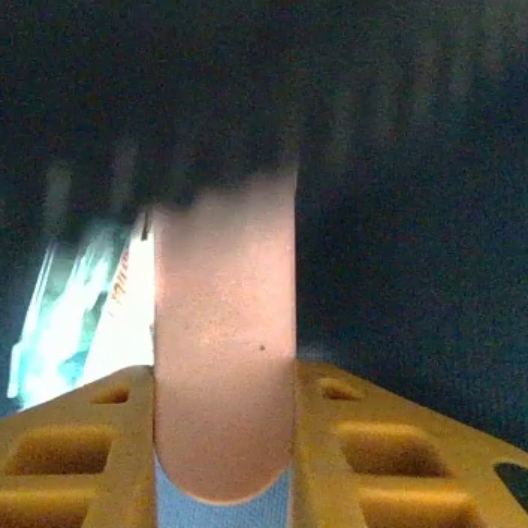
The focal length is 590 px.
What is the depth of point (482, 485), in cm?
6.1
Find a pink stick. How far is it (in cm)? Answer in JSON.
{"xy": [225, 305], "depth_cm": 8.6}
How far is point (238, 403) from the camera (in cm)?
8.5
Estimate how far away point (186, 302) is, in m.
0.09
